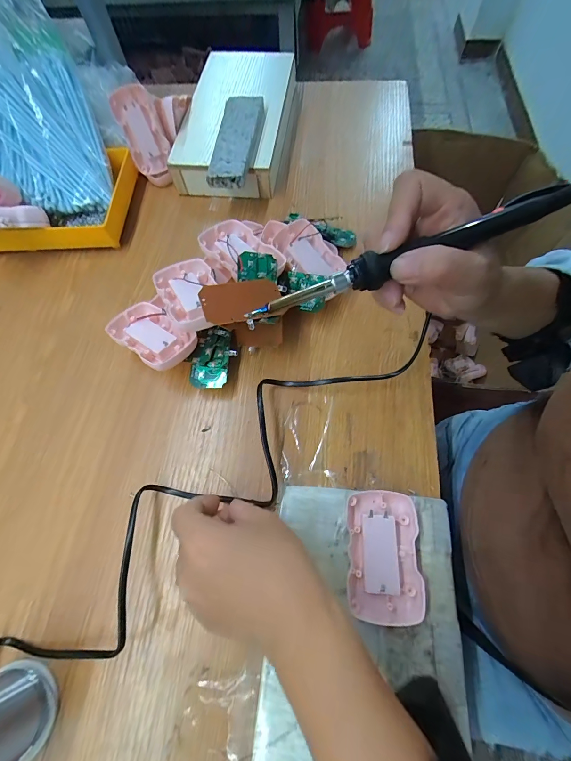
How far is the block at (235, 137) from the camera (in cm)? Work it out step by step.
Endpoints: (249, 97), (224, 188)
Actual span ≈ 12.0 cm
Span in the image = √((249 − 224)² + (188 − 97)²) = 94 px
Focal length ≈ 320 px
Depth = focal length × actual span ÷ span in the image = 320 × 12.0 ÷ 94 = 40.9 cm
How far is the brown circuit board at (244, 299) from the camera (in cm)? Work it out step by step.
Endpoints: (201, 308), (281, 295)
Actual span ≈ 7.3 cm
Span in the image = √((281 − 201)² + (308 − 295)²) = 81 px
Depth = focal length × actual span ÷ span in the image = 320 × 7.3 ÷ 81 = 28.8 cm
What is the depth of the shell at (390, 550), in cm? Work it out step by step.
Endpoints: (384, 490), (384, 626)
Actual span ≈ 10.7 cm
Span in the image = 626 − 490 = 136 px
Depth = focal length × actual span ÷ span in the image = 320 × 10.7 ÷ 136 = 25.2 cm
